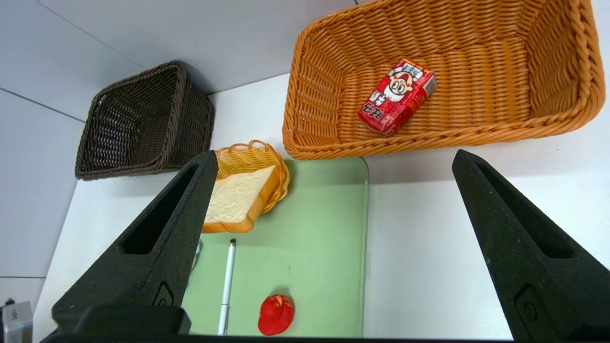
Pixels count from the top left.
Ignoring left and right, is the red rubber duck up or down from the red drink carton at 403,91 in the picture? down
I'm trying to figure out the layout here. Is the orange-tan wicker basket at 509,50 on the left or the right of the green tray at 301,251 in the photo? right
From the camera's view, compared with the bread slice, is the red drink carton at 403,91 right or left? right
Given the location of the green tray at 301,251, what camera-frame translation (left/right, up/down, forward/back) would bring the red rubber duck at 276,317 to it? In mm, please. Use signs: + is right and down and forward. 29, -66, 46
Which direction in the image, down or up, should the orange-tan wicker basket at 509,50 be moved toward the bread slice? down
